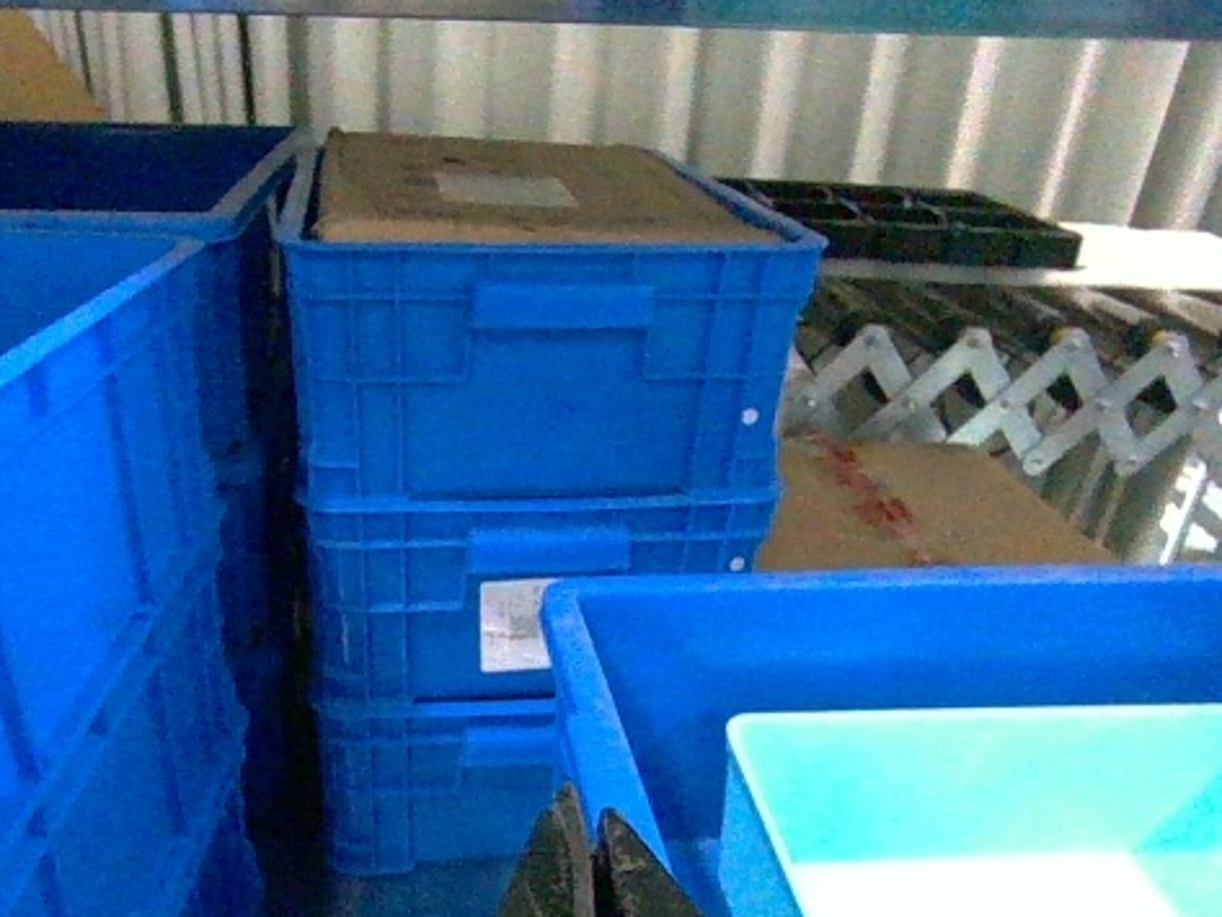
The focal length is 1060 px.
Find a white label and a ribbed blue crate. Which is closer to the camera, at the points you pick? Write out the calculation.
White label: at (510, 605), depth ≈ 69.2 cm
Ribbed blue crate: at (466, 373), depth ≈ 61.6 cm
Comparison: 61.6 < 69.2
Closer: ribbed blue crate
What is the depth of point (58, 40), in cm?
141.6
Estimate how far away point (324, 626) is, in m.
0.695
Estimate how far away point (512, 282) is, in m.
0.593
